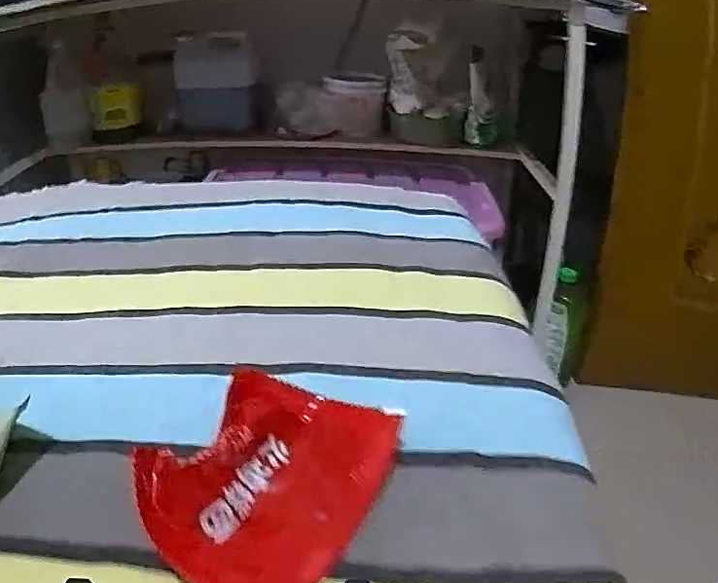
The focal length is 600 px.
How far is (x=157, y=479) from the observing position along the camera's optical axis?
0.552 ft

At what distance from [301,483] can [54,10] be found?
947 millimetres

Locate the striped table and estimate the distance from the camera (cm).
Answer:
[140, 289], 32.5 cm

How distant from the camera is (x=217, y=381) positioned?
250mm

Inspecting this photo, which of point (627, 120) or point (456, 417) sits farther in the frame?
point (627, 120)

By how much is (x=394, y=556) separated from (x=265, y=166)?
3.625 ft

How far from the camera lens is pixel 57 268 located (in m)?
0.352

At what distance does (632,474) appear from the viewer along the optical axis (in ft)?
3.194

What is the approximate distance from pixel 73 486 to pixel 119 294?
0.493 ft

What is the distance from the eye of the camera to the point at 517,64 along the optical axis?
122.0cm

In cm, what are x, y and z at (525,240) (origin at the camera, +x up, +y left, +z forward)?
(12.0, -35.7, 124.8)

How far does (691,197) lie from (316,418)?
1.039 meters

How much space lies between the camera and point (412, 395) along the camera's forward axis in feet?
0.818

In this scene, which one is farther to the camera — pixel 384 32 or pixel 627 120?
pixel 384 32

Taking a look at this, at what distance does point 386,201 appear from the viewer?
46.2cm

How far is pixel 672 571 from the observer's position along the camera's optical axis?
0.792 meters

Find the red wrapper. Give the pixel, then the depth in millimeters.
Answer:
(267,494), 187 millimeters

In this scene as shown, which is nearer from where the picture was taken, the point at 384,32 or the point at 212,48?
the point at 212,48

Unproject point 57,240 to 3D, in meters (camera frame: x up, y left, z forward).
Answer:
(0.044, 0.209, 0.389)
